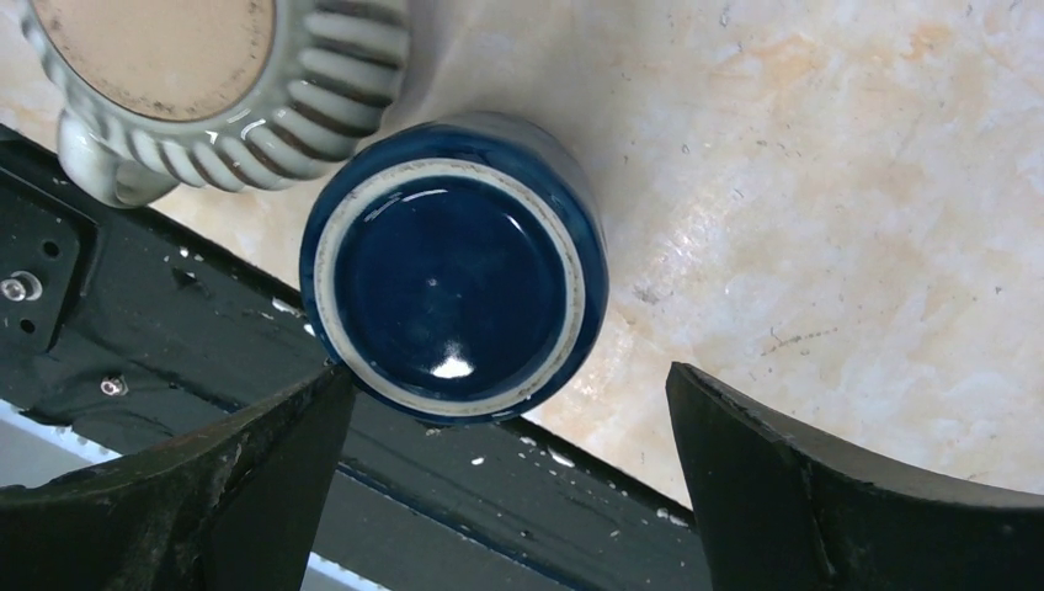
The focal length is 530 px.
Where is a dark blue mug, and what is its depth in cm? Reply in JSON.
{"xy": [456, 265], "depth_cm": 13.3}
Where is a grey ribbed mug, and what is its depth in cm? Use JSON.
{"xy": [209, 86], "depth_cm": 12.9}
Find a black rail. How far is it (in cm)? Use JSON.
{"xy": [228, 337], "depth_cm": 23.5}
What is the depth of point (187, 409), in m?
0.243
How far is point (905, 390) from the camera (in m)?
0.232
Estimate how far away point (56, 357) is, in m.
0.237
